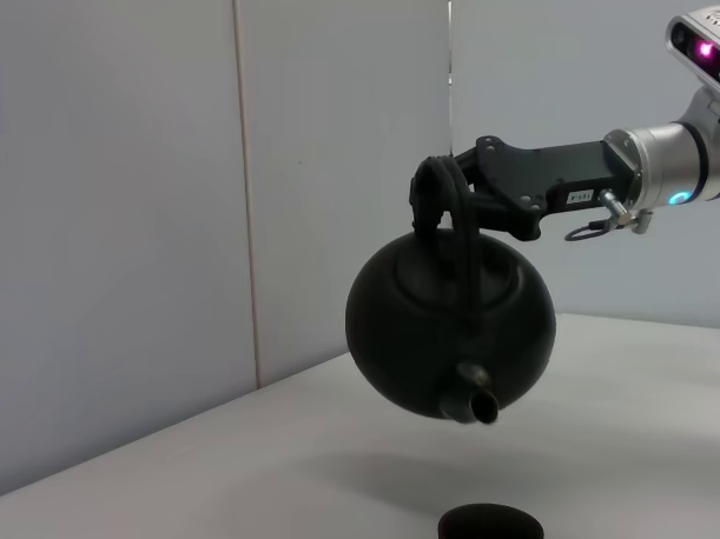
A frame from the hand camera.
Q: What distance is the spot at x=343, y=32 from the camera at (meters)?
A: Maybe 0.748 meters.
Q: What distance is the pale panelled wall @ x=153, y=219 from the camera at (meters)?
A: Maybe 0.567 meters.
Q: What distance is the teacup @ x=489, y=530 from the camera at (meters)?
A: Maybe 0.381 meters.
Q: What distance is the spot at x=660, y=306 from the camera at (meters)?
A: Maybe 0.856 meters.
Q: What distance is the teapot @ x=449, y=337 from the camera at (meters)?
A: Maybe 0.377 meters.
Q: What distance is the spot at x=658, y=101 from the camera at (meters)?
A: Maybe 0.813 meters.
